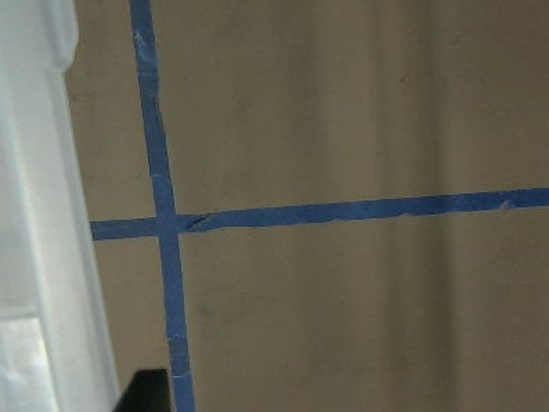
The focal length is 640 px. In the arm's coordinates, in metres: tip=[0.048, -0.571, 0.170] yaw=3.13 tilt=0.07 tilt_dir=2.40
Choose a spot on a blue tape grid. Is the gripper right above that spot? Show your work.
Blue tape grid: pixel (158, 232)
Going straight down, the gripper lands at: (320, 215)
Error right in the image ≈ -0.083 m
Error up in the image ≈ -0.006 m
Image right, in the arm's axes = (cos(yaw), sin(yaw)) = (cos(3.13), sin(3.13)) = (-1.000, 0.012)
Image up, in the arm's axes = (-sin(yaw), cos(yaw)) = (-0.012, -1.000)
Move = error right × image right + error up × image up = -0.083 × (-1.000, 0.012) + (-0.006) × (-0.012, -1.000) = (0.083, 0.005) m
New position = tip + move = (0.048, -0.571) + (0.083, 0.005) = (0.131, -0.566) m
Distance to move = √(0.083² + 0.005²) = 0.083 m
Lined up (within 0.02 m)? 0.083 ≥ 0.02, so no
